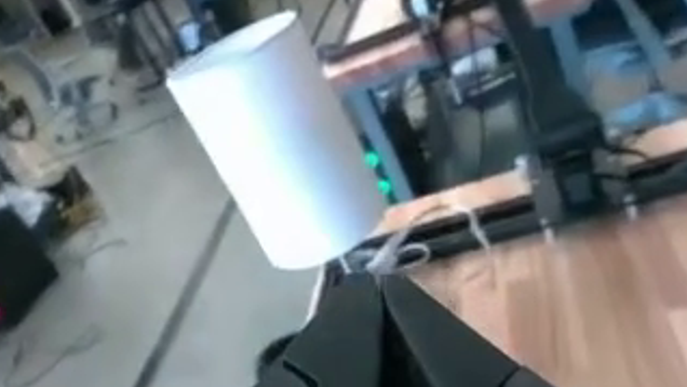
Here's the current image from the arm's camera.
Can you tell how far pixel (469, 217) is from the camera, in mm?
1030 millimeters

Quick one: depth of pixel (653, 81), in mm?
2523 millimeters

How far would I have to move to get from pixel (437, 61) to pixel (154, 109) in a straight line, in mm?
4287 millimeters

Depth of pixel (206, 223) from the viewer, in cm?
374.4 centimeters

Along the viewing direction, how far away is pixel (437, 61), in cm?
201.9 centimeters

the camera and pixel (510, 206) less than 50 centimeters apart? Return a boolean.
false

